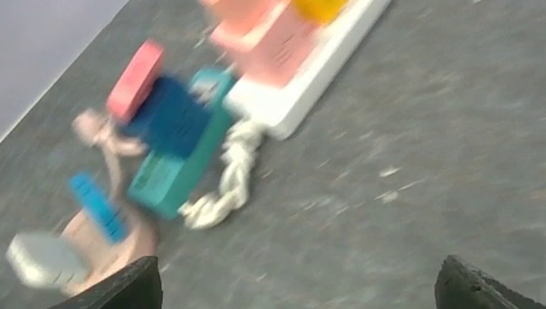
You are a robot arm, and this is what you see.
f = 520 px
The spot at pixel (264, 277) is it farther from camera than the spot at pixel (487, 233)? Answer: Yep.
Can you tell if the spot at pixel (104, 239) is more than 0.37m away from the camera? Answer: Yep.
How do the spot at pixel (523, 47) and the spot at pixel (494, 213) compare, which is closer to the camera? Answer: The spot at pixel (494, 213).
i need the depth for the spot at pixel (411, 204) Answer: 0.421m.
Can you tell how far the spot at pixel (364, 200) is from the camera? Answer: 0.441m.
